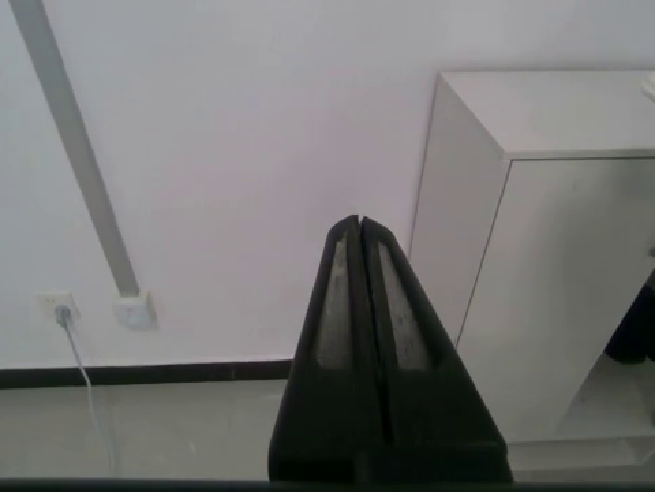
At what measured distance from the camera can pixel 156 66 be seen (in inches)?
27.85

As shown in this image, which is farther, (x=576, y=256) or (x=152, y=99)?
(x=152, y=99)

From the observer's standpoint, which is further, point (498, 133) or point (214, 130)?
point (214, 130)

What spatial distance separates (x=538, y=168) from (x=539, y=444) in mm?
869

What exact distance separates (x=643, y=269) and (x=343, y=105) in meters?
0.519

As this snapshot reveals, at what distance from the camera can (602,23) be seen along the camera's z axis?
723mm

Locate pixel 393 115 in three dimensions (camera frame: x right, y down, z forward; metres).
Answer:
(0.115, -0.227, 0.787)

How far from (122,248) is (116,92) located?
32.4 centimetres

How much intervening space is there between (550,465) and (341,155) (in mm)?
907

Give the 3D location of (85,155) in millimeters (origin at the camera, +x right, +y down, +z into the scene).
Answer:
(-420, -157, 775)

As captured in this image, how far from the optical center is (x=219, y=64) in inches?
28.08

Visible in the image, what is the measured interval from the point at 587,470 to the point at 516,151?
3.167 feet

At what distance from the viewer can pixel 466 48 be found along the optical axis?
2.393ft

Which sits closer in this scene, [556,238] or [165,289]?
[556,238]

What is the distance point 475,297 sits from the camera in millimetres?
635

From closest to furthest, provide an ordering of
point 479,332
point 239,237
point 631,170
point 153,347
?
1. point 631,170
2. point 479,332
3. point 239,237
4. point 153,347

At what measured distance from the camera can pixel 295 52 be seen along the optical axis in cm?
71.1

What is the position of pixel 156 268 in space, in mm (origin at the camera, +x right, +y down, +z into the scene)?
(-368, 49, 959)

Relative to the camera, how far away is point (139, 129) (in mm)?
768

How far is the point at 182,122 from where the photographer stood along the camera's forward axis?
0.765 m

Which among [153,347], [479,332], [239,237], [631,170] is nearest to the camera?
[631,170]

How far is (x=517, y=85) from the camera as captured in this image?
67.4 cm

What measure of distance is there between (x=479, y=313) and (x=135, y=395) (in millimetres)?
942
